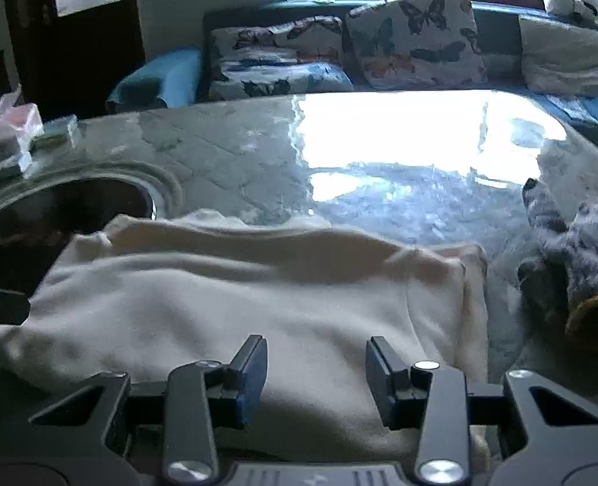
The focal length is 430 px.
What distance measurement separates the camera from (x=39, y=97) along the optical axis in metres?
2.246

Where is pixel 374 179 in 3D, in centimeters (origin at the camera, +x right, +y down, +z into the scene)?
(6.7, -5.6, 37.6)

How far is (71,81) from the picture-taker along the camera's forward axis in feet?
7.446

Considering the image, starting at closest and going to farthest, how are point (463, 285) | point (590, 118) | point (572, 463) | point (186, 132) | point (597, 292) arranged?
point (572, 463) < point (597, 292) < point (463, 285) < point (186, 132) < point (590, 118)

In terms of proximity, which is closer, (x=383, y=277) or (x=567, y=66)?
(x=383, y=277)

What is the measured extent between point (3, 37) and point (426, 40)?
2.386 meters

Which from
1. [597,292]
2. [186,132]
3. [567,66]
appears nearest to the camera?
[597,292]

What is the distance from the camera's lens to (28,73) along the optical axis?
2114mm

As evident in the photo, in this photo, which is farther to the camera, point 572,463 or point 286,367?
point 286,367

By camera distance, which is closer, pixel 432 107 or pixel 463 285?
pixel 463 285

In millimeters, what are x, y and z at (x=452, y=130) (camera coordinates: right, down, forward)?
(178, -132, 468)

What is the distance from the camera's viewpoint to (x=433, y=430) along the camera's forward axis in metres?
0.067

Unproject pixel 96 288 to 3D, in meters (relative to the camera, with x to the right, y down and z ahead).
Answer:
(-0.126, 0.028, 0.245)

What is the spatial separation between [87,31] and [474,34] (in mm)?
2151

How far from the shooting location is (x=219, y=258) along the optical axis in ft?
0.876

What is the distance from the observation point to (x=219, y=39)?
1818mm

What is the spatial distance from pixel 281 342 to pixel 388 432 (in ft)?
0.225

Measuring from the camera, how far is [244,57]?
70.07 inches

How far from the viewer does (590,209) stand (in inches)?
11.07

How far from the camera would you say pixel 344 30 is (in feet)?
5.986

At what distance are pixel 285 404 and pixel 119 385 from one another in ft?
0.311

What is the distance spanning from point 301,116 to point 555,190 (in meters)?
0.316

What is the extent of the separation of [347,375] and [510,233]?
0.193 metres
